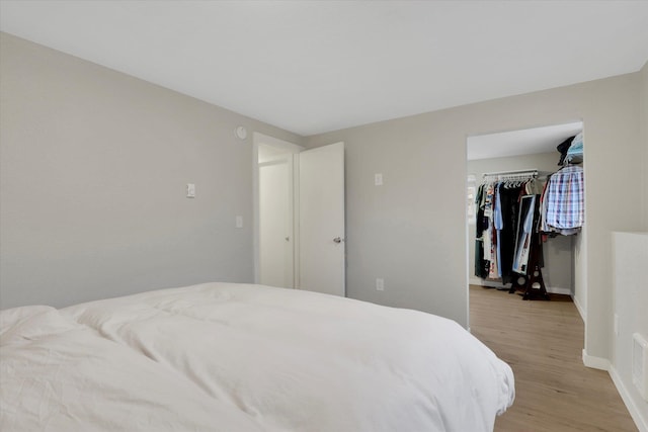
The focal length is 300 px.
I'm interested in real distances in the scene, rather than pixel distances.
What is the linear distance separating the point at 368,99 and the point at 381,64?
60 cm

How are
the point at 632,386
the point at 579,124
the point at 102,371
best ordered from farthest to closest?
the point at 579,124 > the point at 632,386 > the point at 102,371

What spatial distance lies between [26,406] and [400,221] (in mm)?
2819

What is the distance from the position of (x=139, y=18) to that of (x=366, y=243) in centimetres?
258

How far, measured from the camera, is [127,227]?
2.09 meters

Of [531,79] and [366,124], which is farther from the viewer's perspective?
[366,124]

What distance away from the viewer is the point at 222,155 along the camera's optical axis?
2.74 metres

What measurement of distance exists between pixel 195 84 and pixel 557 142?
14.3 ft

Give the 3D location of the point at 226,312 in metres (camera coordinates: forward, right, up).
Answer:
(1.28, -0.41, -0.41)

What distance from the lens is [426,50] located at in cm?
182

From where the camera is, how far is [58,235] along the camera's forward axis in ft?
5.87

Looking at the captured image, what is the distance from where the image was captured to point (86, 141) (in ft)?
6.27

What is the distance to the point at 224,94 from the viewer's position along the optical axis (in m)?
2.46

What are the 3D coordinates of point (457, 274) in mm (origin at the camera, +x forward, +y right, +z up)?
(2752, 1216, -537)

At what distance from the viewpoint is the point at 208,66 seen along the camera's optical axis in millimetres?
2010

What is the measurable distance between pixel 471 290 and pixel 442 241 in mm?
2366

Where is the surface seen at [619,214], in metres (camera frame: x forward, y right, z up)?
(2.12, 2.07, 0.01)

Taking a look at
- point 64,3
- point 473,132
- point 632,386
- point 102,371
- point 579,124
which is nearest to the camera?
point 102,371

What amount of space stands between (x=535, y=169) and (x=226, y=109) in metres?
4.46

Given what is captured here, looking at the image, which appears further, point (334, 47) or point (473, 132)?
point (473, 132)

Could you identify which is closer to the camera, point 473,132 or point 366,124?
point 473,132

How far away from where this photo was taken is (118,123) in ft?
6.77

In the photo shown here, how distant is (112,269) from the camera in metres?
2.02
